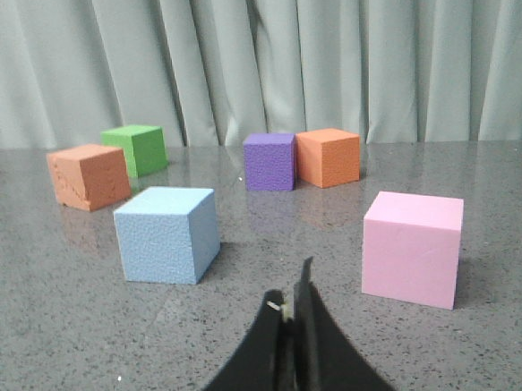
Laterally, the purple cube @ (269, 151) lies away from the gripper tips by 2.3 centimeters left.
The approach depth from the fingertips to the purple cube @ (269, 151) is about 42.1 centimeters.
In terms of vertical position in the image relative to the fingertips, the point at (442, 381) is further down.
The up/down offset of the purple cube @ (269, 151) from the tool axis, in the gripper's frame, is 5.9 centimeters down.
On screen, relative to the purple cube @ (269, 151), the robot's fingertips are lower.
